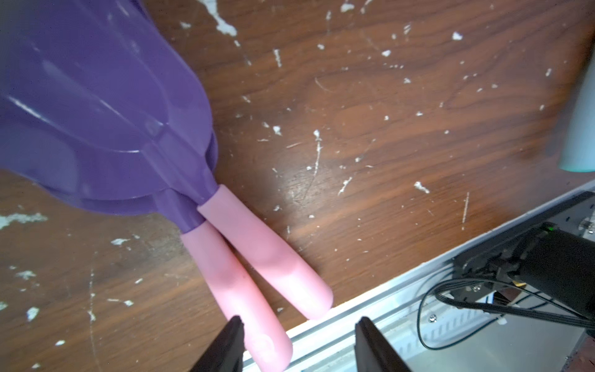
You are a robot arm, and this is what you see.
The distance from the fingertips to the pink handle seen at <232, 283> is 41 mm.
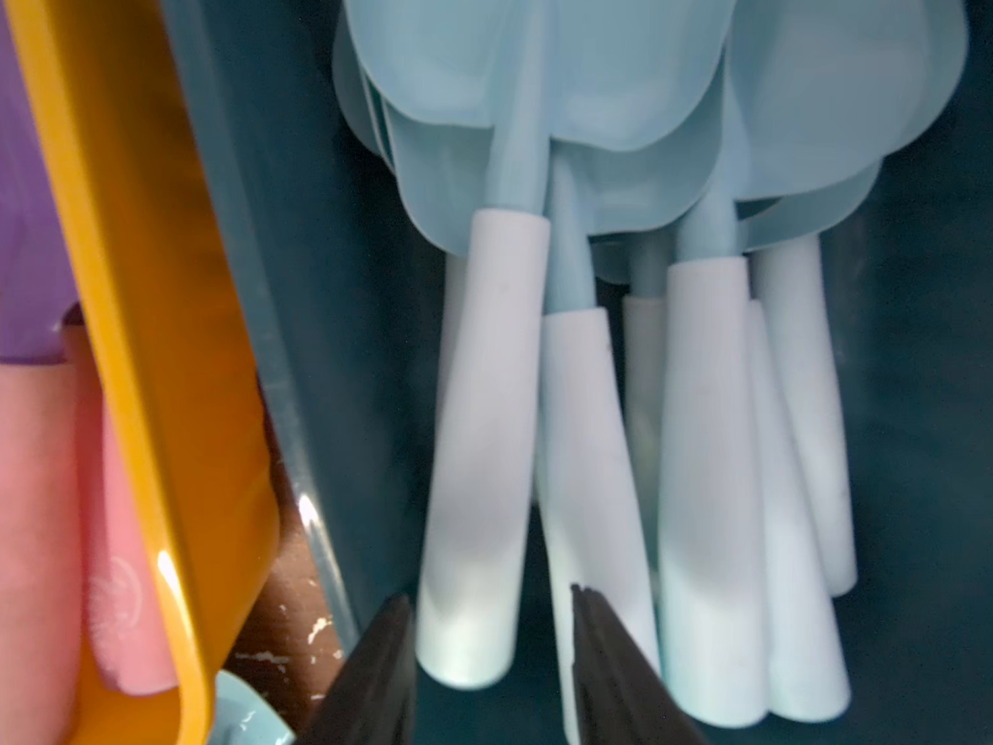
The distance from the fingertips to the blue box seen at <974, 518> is 139 mm.
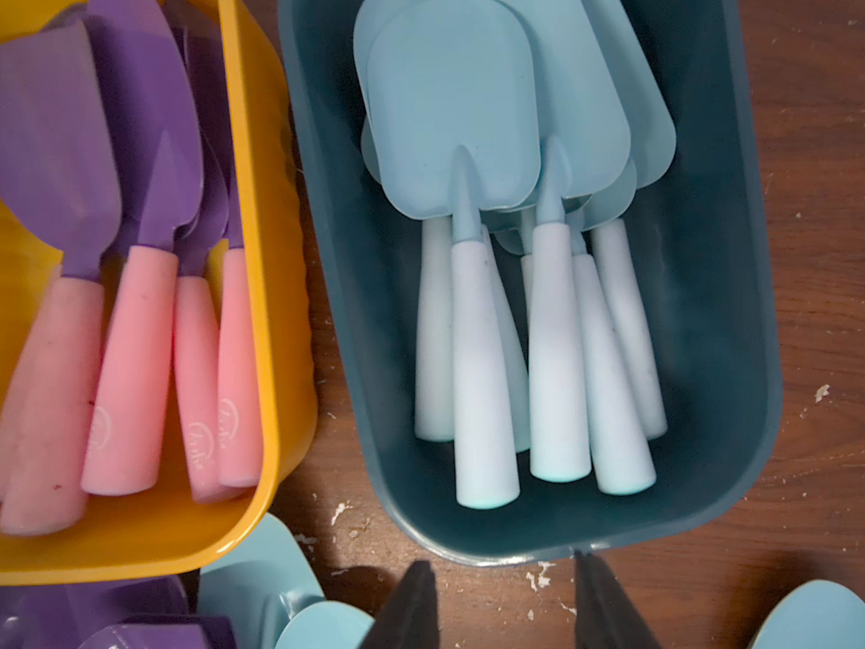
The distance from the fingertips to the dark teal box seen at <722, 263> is 165 mm.
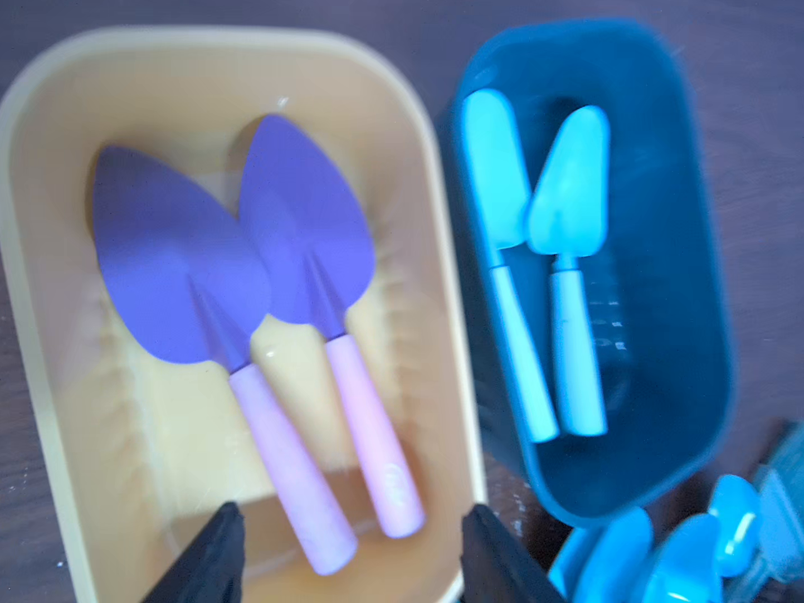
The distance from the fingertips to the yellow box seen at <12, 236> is 130 mm.
